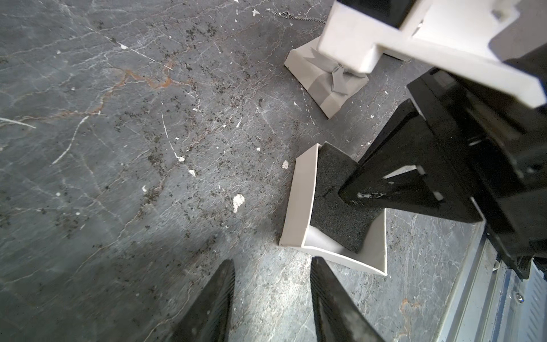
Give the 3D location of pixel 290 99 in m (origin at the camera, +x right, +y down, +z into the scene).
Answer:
(0.018, -0.061, 0.196)

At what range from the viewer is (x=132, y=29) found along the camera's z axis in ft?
0.504

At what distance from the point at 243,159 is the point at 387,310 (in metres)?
0.172

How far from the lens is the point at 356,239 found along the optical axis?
15.7 cm

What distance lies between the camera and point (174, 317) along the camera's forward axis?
0.360 feet

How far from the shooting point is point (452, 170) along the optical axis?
0.316ft

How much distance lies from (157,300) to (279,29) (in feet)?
0.846

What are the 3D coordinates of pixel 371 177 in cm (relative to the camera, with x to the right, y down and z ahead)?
(6.7, 0.9, 13.0)

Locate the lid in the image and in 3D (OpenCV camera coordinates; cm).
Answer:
(325, 80), at (5.3, -7.7, 19.2)

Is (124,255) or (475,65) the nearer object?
(475,65)

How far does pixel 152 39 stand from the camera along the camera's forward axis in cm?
15.8

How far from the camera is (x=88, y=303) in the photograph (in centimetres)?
9.9

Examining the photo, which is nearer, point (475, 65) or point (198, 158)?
point (475, 65)

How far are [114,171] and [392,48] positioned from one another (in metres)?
0.162

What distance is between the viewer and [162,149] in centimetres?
13.5

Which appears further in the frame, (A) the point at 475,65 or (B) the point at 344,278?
(B) the point at 344,278

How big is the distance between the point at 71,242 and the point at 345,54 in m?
0.167

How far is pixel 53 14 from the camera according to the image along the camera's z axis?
0.440 ft
